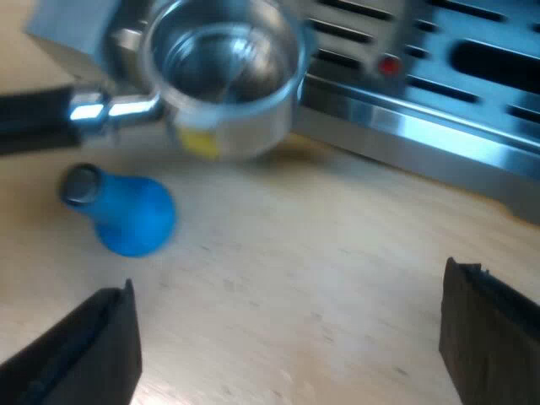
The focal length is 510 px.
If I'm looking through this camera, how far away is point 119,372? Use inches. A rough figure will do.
It's 4 in away.
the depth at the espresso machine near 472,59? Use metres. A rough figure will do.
0.27 m.
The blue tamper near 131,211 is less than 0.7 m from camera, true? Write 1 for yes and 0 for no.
1
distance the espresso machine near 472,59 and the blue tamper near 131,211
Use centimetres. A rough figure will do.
20 cm
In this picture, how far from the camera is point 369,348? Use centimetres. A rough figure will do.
Estimated at 29 cm.
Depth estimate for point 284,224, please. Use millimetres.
It's about 316 mm away.
